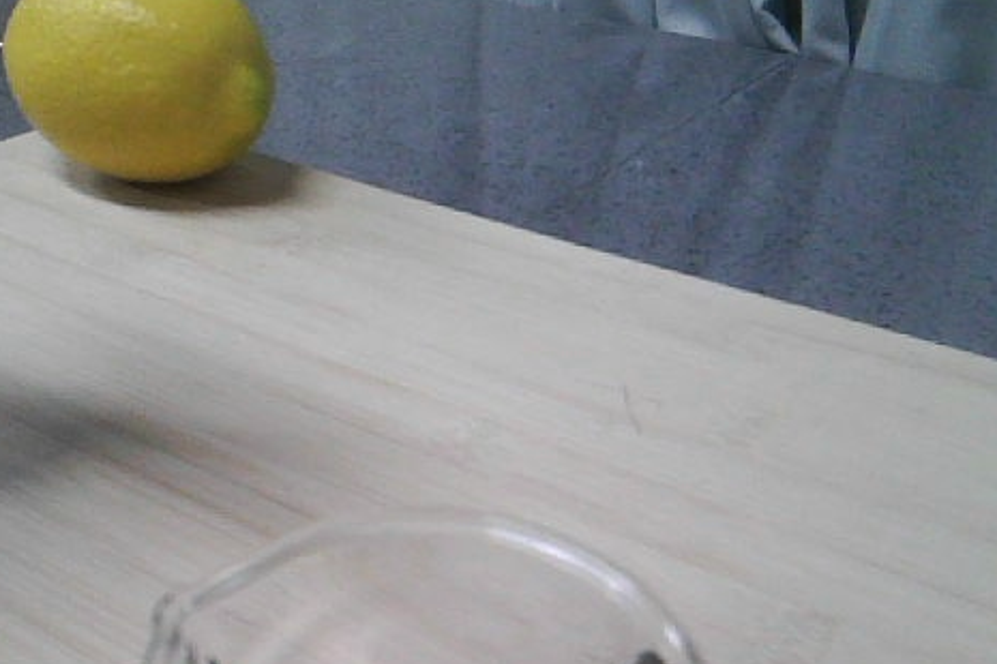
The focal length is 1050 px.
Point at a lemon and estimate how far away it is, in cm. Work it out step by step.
Pixel: (142, 71)
Edge pixels: (9, 78), (273, 78)
Apparent span = 273 - 9 = 264 px
True span ≈ 7.7 cm
Depth = focal length · true span / apparent span = 1050 · 7.7 / 264 = 30.6 cm
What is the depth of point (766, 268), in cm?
34.1
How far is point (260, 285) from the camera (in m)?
0.281
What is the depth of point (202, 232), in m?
0.306
